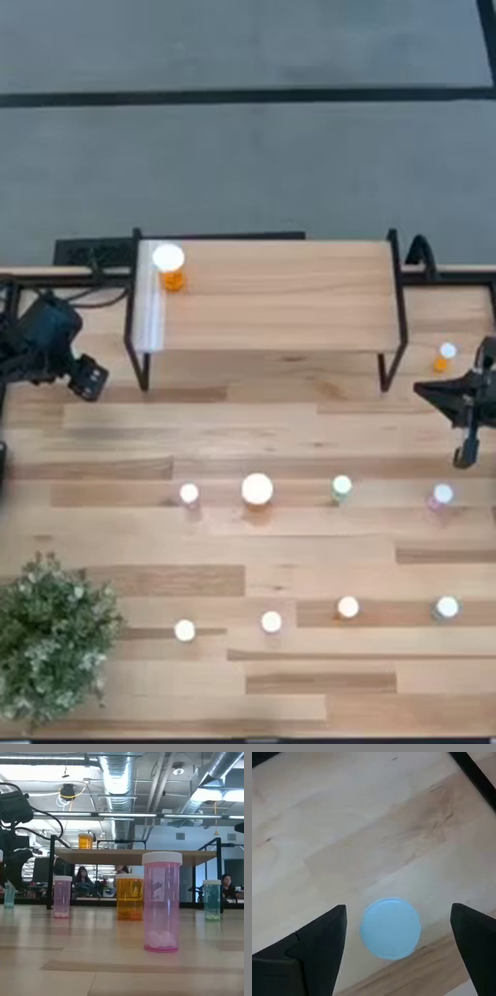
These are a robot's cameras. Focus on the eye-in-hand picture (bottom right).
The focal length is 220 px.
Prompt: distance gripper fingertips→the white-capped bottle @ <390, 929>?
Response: Roughly 0.019 m

